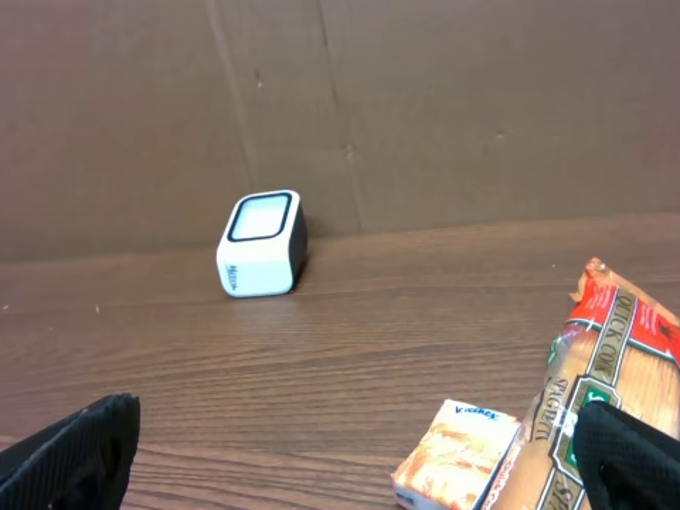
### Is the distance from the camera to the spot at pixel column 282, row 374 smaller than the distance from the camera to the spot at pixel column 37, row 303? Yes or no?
Yes

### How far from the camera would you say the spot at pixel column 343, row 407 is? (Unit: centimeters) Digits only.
35.7

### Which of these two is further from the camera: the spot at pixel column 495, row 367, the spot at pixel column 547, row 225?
spot at pixel column 547, row 225

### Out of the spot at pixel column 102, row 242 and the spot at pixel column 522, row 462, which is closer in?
spot at pixel column 522, row 462

